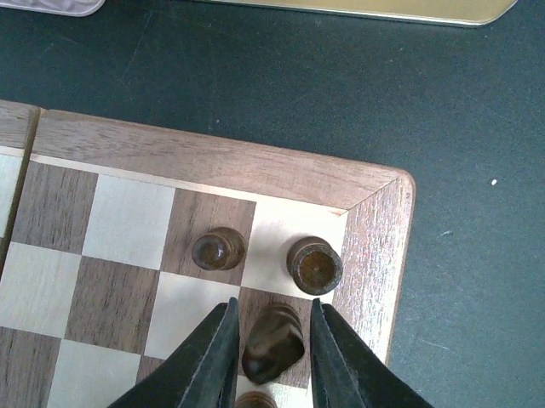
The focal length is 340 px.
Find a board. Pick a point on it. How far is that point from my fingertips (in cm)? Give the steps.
Where the fingertips would meet: at (276, 321), depth ~ 9.6 cm
Board: at (105, 292), depth ~ 12.0 cm
Ahead = object depth - fingertip depth = 12.0 - 9.6 = 2.4 cm
Right of the fingertips ~ -6.2 cm
Down from the fingertips ~ -0.2 cm
Straight-line distance = sqrt(ahead**2 + right**2 + down**2) = sqrt(2.4**2 + (-6.2)**2 + (-0.2)**2) = 6.7 cm
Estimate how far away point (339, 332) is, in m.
0.07
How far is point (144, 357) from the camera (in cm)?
11.8
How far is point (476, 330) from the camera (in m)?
0.14
